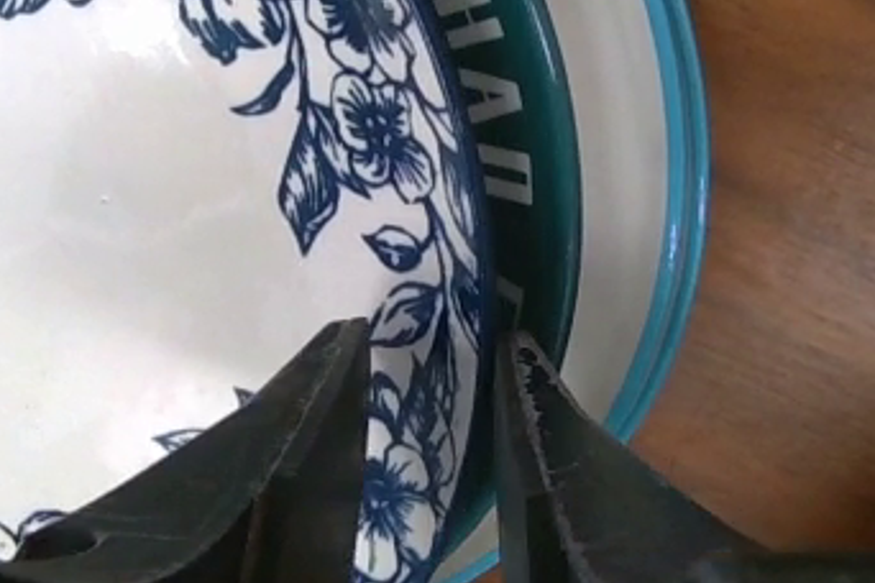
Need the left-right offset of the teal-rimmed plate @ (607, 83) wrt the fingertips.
Measured left/right from the fingertips, the teal-rimmed plate @ (607, 83) sits 27 mm right.

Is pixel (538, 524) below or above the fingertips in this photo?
Pixel (538, 524) appears below the fingertips in the photo.

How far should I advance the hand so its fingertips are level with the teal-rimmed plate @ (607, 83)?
Along the tool axis, the teal-rimmed plate @ (607, 83) sits beyond the tool tip by 31 mm.

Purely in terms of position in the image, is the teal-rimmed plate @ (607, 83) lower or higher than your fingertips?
The teal-rimmed plate @ (607, 83) is higher in the image.

